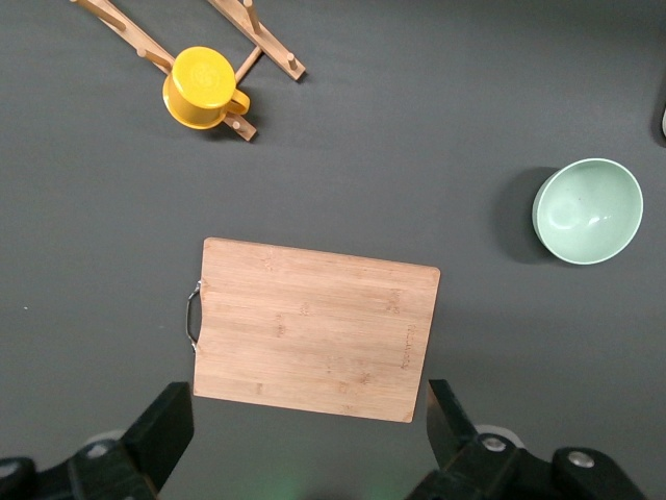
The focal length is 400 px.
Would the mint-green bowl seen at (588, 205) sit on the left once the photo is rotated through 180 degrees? yes
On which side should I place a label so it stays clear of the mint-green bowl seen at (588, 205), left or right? left
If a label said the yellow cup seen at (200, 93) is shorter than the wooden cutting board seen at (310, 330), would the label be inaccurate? no
